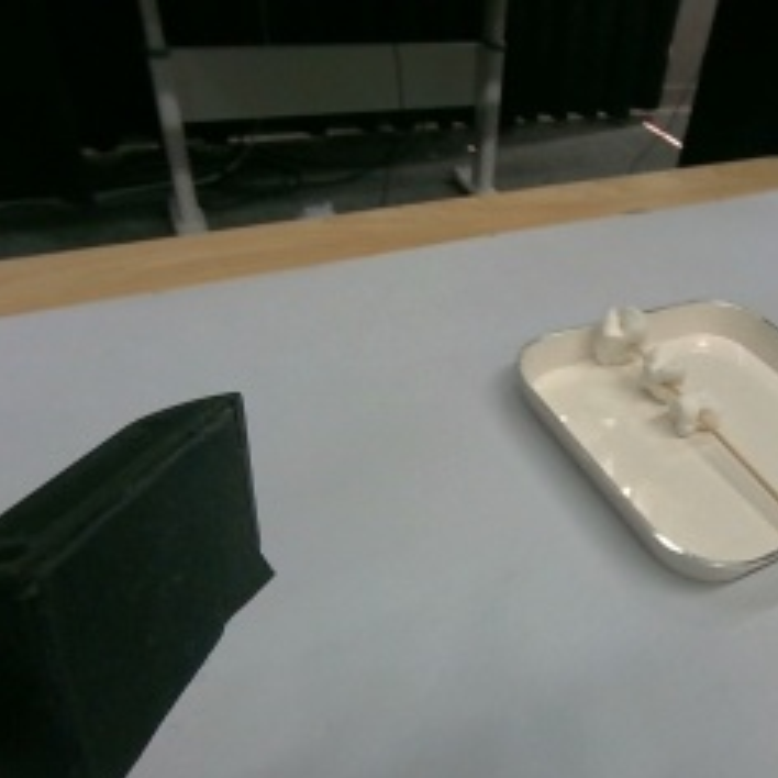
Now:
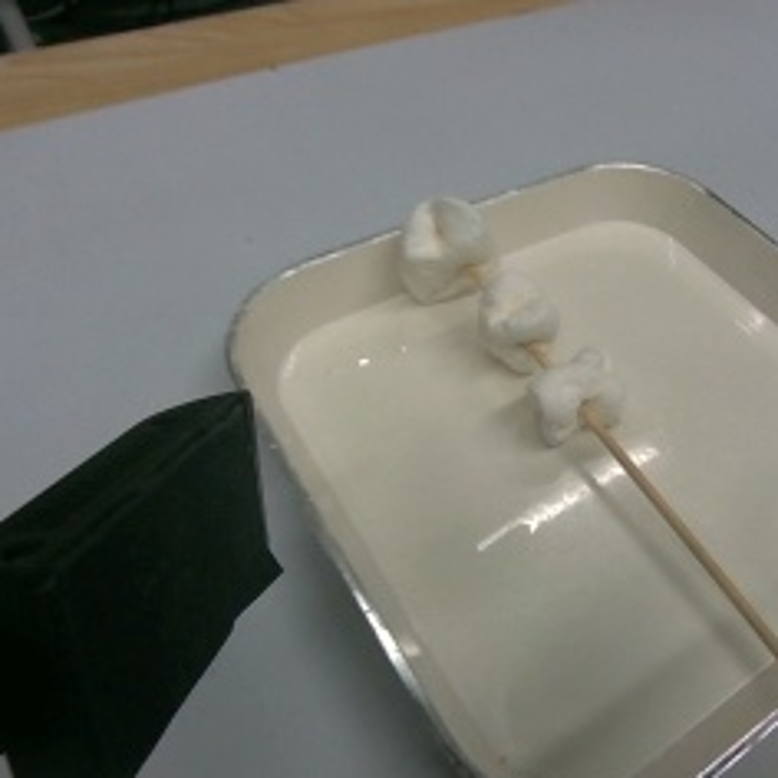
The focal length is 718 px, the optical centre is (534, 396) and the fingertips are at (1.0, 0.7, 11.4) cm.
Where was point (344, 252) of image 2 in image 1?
[569, 331]
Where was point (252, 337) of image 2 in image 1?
[527, 366]
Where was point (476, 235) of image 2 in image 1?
[642, 327]
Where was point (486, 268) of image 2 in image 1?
[642, 346]
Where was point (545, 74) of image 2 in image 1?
[659, 249]
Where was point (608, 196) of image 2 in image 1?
[706, 319]
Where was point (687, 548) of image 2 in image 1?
[760, 486]
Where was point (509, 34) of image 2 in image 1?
[633, 224]
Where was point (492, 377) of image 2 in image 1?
[646, 403]
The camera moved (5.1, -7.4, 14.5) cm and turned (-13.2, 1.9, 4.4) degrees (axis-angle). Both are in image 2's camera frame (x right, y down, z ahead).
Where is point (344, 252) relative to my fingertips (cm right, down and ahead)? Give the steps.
Same point in image 1: (569, 331)
Lens distortion: small
Without the rotation = (569, 331) rotated by (13.2, -1.9, -4.4) degrees = (534, 156)
Parallax in x = 534 - 344 = 190 px
Pixels from centre = 534 - 534 = 0 px
Depth = (focal length * move right - pixels from centre * move ahead) / parallax = (718 * 5.1 - 0 * 14.5) / 190 = (3661.8 - 0) / 190 = 3661.8 / 190 = 19.3 cm
Right of the camera = (x - centre x) * depth / focal length = (344 - 534) * 19.3 / 718 = -5.1 cm
Down from the camera = (y - centre y) * depth / focal length = (252 - 396) * 19.3 / 718 = -3.9 cm
From the fingertips = (right, down, depth) - fingertips = (-5.1, -3.9, 19.3) - (1.0, 0.7, 11.4) = (-6.1, -4.6, 7.9) cm
Is that point where the fingertips would close? no
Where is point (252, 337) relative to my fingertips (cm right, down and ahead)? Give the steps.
Same point in image 1: (527, 366)
Lens distortion: small
Without the rotation = (527, 366) rotated by (13.2, -1.9, -4.4) degrees = (493, 197)
Parallax in x = 493 - 252 = 241 px
Pixels from centre = 493 - 534 = -41 px
Depth = (focal length * move right - pixels from centre * move ahead) / parallax = (718 * 5.1 - (-41) * 14.5) / 241 = (3661.8 - (-594.5)) / 241 = 4256.3 / 241 = 17.7 cm
Right of the camera = (x - centre x) * depth / focal length = (252 - 534) * 17.7 / 718 = -7.0 cm
Down from the camera = (y - centre y) * depth / focal length = (337 - 396) * 17.7 / 718 = -1.5 cm
From the fingertips = (right, down, depth) - fingertips = (-7.0, -1.5, 17.7) - (1.0, 0.7, 11.4) = (-8.0, -2.2, 6.3) cm
Is that point where the fingertips would close? no
